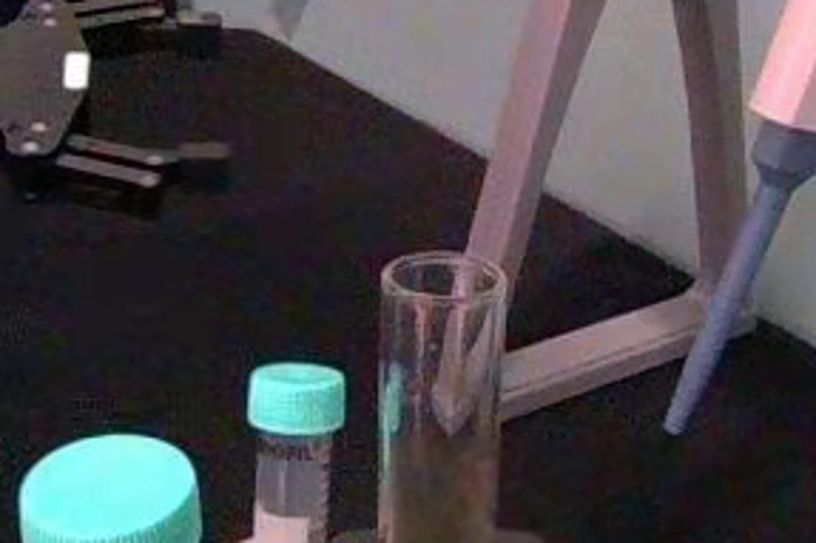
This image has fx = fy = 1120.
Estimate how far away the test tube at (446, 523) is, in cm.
14.1
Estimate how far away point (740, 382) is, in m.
0.472
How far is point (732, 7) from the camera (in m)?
0.426
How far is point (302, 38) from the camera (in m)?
0.875
